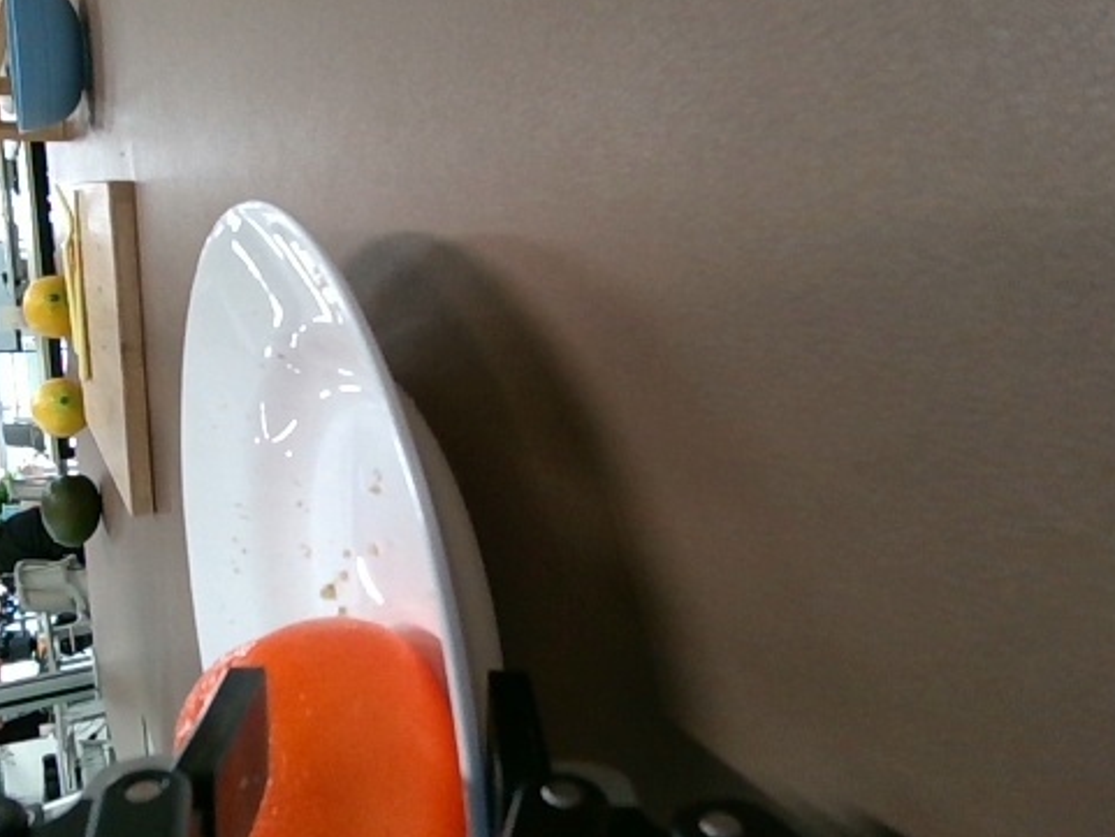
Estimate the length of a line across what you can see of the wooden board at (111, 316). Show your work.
Actual size ≈ 23.4 cm
Endpoints: (99, 185), (129, 508)
Size in the image = √((129 − 99)² + (508 − 185)²) = 324 px
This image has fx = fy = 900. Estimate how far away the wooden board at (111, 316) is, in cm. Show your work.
Depth = focal length × actual size ÷ size in the image = 900 × 23.4 ÷ 324 = 65.0 cm
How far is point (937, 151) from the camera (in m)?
0.09
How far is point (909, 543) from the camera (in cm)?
10.1
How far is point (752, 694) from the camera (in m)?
0.13
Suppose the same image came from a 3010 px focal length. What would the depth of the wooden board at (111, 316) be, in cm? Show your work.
Depth = focal length × actual size ÷ size in the image = 3010 × 23.4 ÷ 324 = 217.4 cm
